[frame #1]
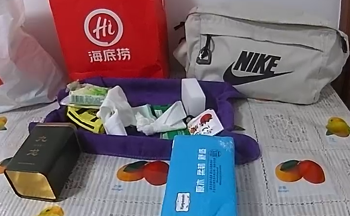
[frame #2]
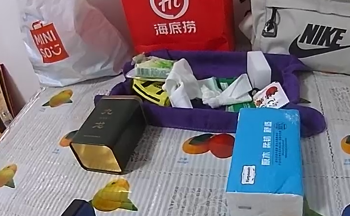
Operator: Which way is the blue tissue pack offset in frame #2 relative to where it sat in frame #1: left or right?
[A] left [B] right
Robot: B
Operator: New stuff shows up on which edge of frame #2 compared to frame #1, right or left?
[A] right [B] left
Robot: B
